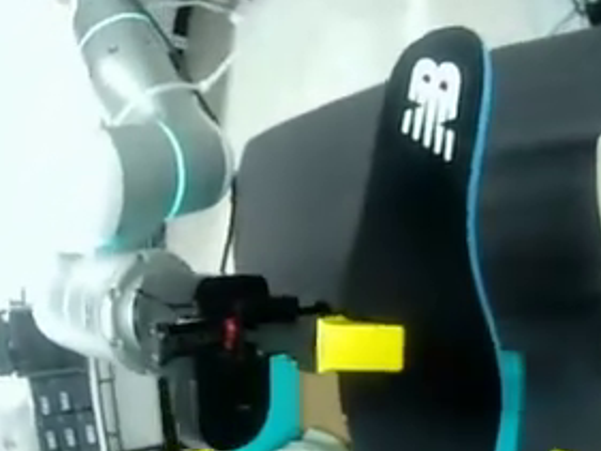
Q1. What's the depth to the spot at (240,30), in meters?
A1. Its depth is about 2.649 meters.

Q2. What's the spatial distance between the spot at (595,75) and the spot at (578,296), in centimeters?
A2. 24.8 centimeters or so.

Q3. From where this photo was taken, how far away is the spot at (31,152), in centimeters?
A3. Roughly 258.0 centimeters.

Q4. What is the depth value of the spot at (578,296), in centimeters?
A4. About 40.1 centimeters.

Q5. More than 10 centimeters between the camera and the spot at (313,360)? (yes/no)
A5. Yes.

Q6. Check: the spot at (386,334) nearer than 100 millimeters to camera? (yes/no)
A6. No.

